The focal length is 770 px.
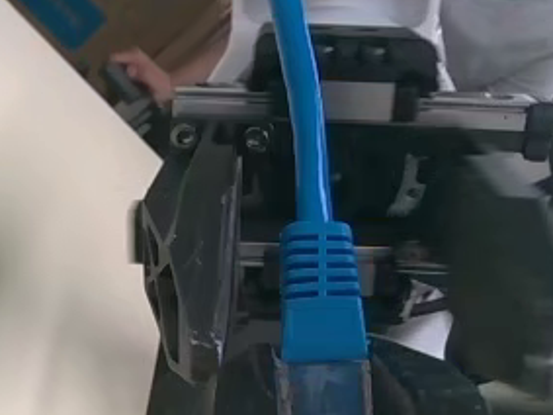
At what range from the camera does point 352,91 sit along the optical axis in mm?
164

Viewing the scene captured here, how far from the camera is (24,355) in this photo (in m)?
0.387

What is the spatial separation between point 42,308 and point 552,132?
0.328m

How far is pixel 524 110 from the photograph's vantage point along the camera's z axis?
16.6cm

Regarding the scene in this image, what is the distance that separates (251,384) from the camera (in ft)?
0.276

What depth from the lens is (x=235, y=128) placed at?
0.153 metres

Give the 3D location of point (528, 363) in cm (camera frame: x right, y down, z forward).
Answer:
(3.7, 2.3, 11.3)

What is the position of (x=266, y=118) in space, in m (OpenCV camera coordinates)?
(-0.002, -0.017, 0.153)

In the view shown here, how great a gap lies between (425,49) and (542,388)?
0.079 metres

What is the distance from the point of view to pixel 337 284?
0.104 metres

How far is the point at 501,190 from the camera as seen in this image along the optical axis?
5.25 inches

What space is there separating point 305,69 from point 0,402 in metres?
0.291

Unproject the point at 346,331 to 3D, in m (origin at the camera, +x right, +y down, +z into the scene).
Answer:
(0.009, 0.016, 0.098)

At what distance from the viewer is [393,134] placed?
0.532 feet

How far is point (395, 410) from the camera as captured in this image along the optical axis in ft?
0.268
